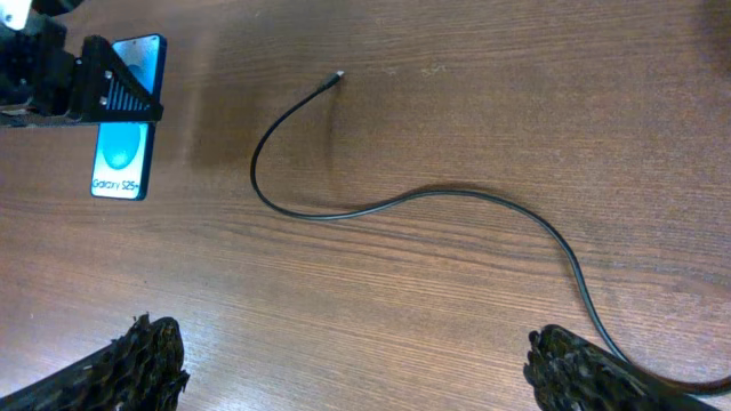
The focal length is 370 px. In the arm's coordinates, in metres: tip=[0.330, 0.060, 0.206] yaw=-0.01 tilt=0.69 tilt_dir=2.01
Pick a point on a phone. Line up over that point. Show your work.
Phone: at (120, 176)
Going straight down, the gripper lands at: (454, 296)
Gap right in the image ≈ -0.279 m
Gap up in the image ≈ 0.099 m
Image right, in the arm's axes = (cos(yaw), sin(yaw)) = (cos(-0.01), sin(-0.01)) = (1.000, -0.010)
Image up, in the arm's axes = (-sin(yaw), cos(yaw)) = (0.010, 1.000)
Move = gap right · image right + gap up · image up = -0.279 · (1.000, -0.010) + 0.099 · (0.010, 1.000) = (-0.278, 0.102) m
New position = tip + move = (0.330, 0.060) + (-0.278, 0.102) = (0.052, 0.162) m
Distance to move = √((-0.278)² + 0.102²) = 0.296 m
Lined up to begin with (within 0.02 m)? 0.296 ≥ 0.02, so no
